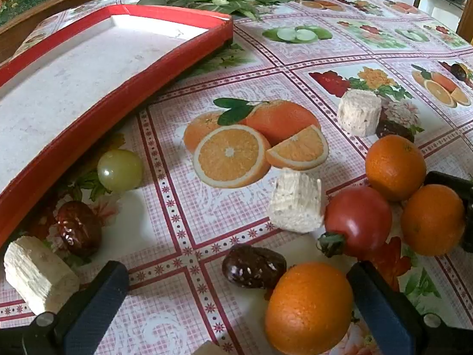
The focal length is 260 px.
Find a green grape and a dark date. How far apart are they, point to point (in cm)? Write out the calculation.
Green grape: pixel (120, 170), depth ≈ 12.3 cm
Dark date: pixel (253, 265), depth ≈ 9.9 cm
Offset in the image plane ≈ 7.6 cm
Depth offset = 12.3 − 9.9 = 2.4 cm
Straight-line distance = √(offset in the image plane² + depth offset²) = √(7.6² + 2.4²) = 8.0 cm
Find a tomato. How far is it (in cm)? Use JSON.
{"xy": [358, 219], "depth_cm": 9.9}
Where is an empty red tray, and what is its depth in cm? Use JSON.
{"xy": [79, 131], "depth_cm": 12.4}
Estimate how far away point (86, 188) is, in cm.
13.6
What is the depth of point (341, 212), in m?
0.103
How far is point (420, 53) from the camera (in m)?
0.265
